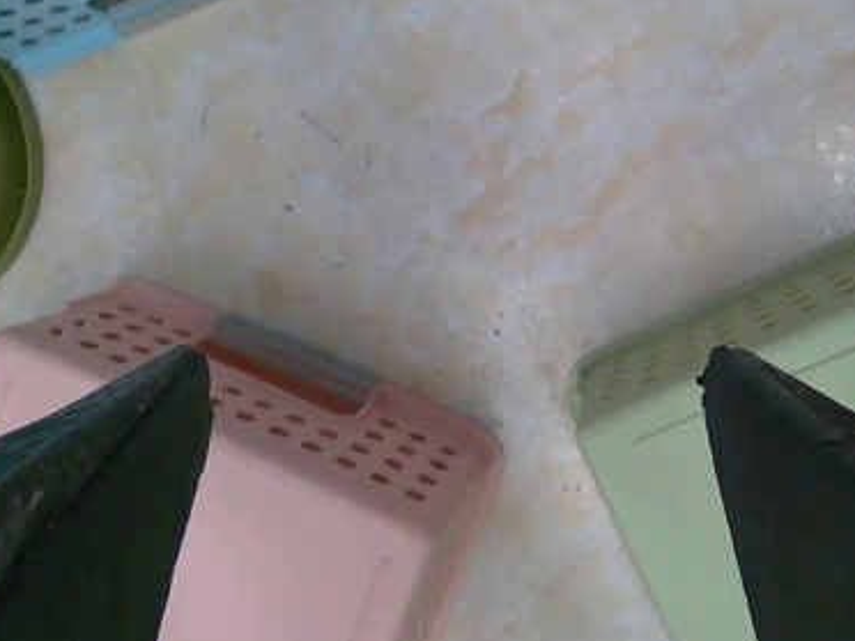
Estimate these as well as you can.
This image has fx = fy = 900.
From the end effector fingertips to the pink container at (339,511) it is 195 mm.
